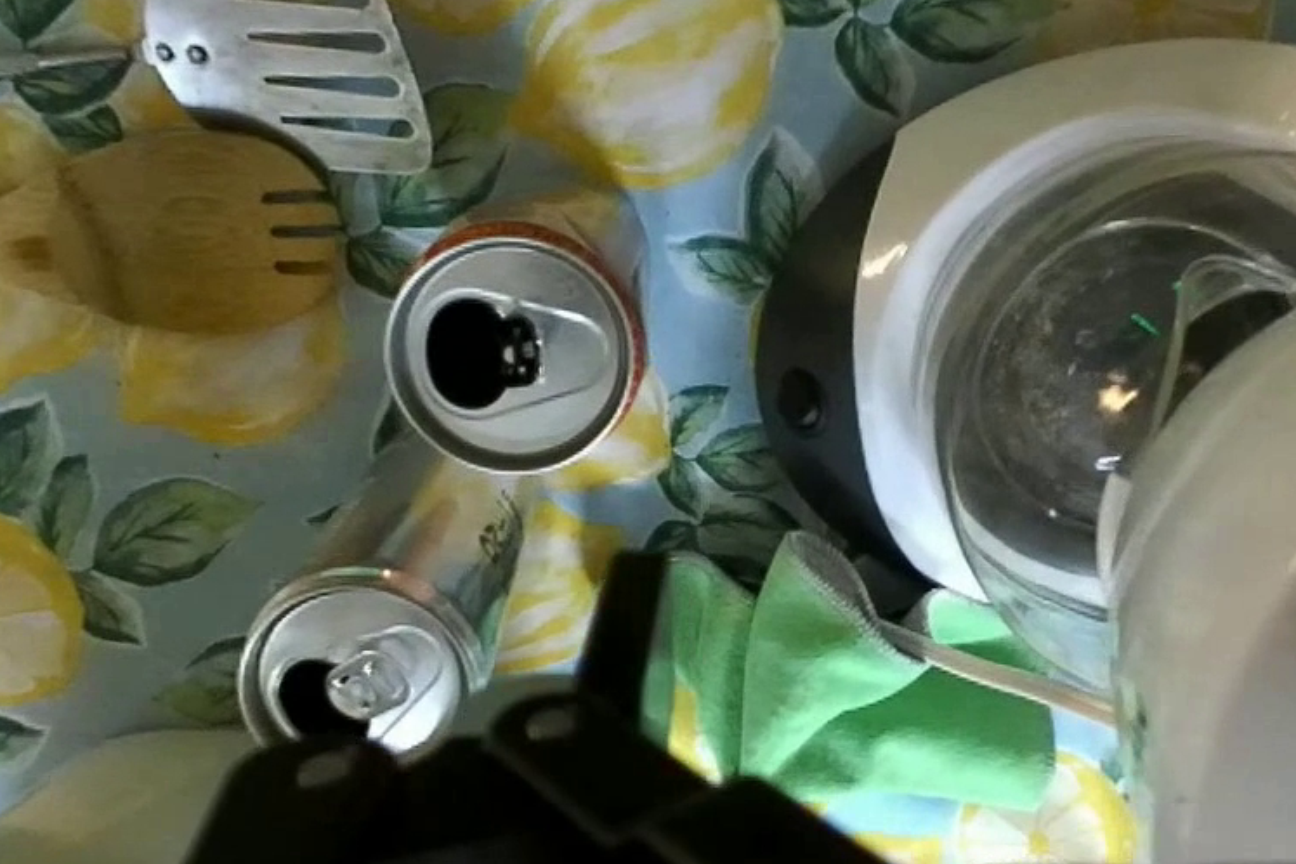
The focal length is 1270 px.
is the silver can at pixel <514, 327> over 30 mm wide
yes
